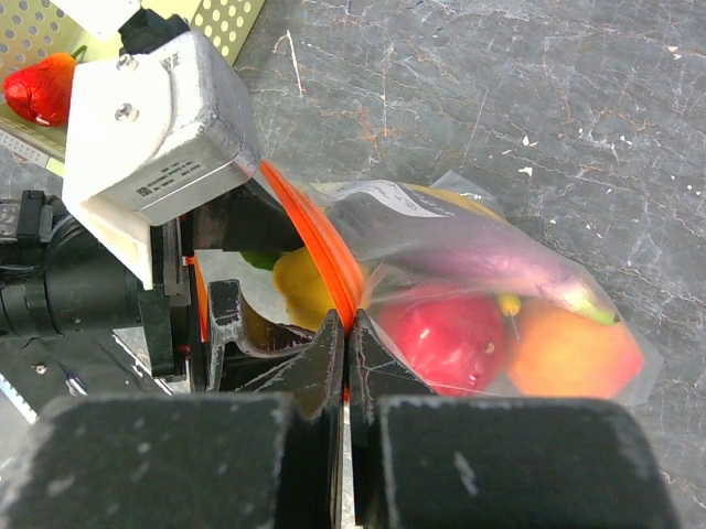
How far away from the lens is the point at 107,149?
11.1 centimetres

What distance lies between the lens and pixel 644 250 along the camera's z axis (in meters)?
0.33

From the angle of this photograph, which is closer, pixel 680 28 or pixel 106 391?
pixel 680 28

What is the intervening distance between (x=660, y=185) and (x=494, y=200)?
4.85 inches

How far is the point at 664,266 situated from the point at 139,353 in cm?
45.6

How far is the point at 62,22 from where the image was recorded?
1.409 ft

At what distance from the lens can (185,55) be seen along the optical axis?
11.0 cm

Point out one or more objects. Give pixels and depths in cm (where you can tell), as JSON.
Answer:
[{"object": "red toy", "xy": [39, 87], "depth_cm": 39.4}, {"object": "purple eggplant", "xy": [487, 270]}, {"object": "orange fruit", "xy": [568, 352]}, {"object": "zipper strip", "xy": [319, 247], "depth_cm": 13.4}, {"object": "red apple", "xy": [441, 336], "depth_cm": 24.6}]

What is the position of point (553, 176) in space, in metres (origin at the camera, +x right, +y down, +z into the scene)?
(0.161, -0.072, 0.345)

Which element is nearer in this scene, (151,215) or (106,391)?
(151,215)

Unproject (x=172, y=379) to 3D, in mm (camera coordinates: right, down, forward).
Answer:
(-86, 54, 205)

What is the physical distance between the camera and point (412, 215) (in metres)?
0.22

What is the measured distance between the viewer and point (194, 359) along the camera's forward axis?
18.7 cm

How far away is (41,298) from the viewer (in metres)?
0.16

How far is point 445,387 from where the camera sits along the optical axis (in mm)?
246

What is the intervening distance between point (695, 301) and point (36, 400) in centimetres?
58.9

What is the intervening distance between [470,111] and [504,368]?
0.21 metres

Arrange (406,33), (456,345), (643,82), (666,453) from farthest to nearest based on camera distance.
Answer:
(406,33), (643,82), (666,453), (456,345)
